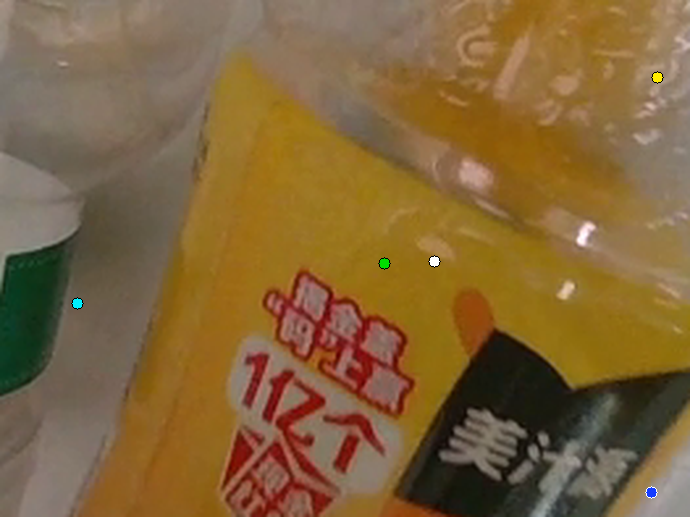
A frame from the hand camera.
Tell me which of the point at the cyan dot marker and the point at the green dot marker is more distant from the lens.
The point at the cyan dot marker
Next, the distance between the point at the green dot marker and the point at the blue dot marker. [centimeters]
8.0 cm
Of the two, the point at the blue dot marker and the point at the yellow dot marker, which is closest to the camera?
The point at the yellow dot marker
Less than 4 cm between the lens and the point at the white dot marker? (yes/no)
No
